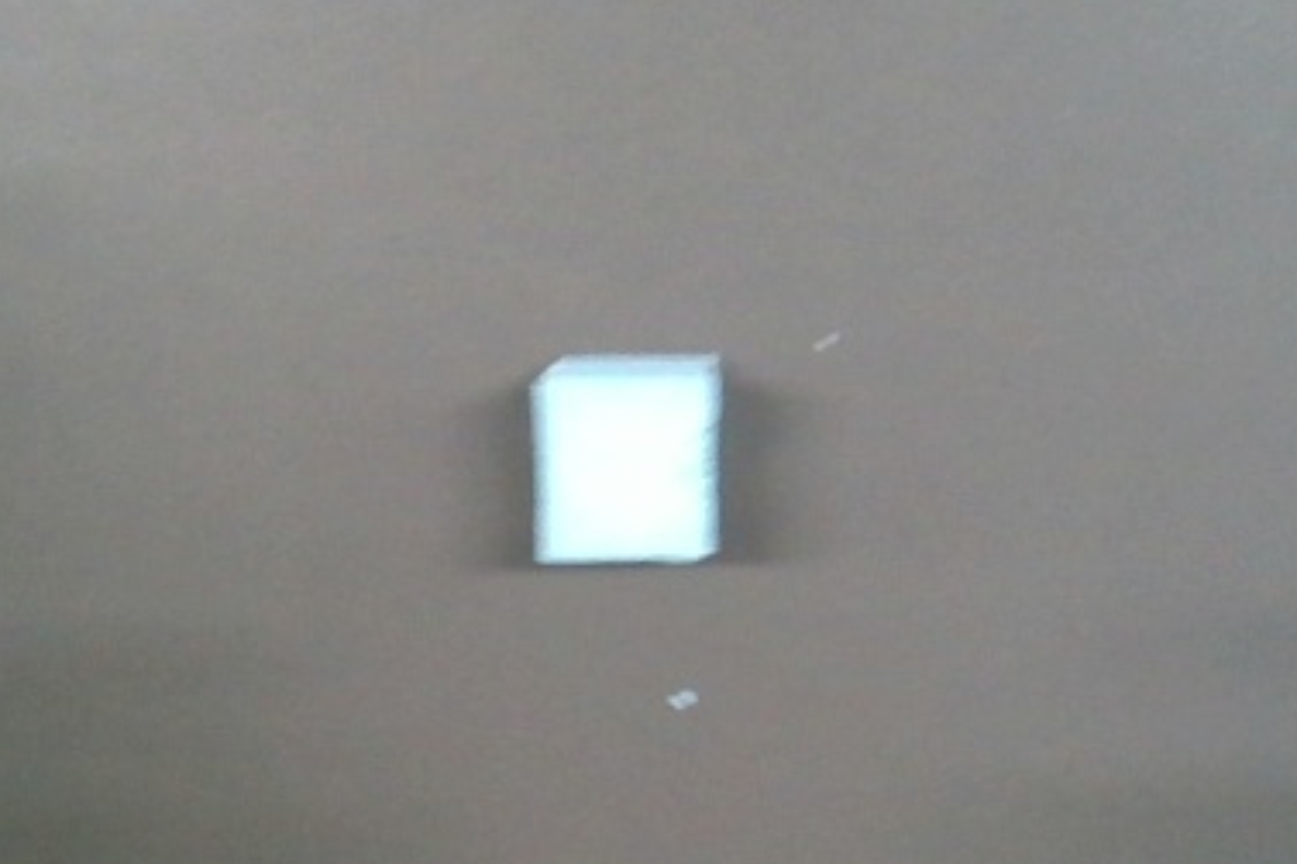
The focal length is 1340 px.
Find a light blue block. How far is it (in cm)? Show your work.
Pixel: (624, 421)
Edges: (627, 356), (627, 562)
Size in pixels = 562 - 356 = 206 px
Actual size ≈ 7.0 cm
Depth = focal length * actual size / size in pixels = 1340 * 7.0 / 206 = 45.5 cm
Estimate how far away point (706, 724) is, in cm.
53.2
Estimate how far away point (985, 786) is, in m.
0.533
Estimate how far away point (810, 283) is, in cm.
48.2
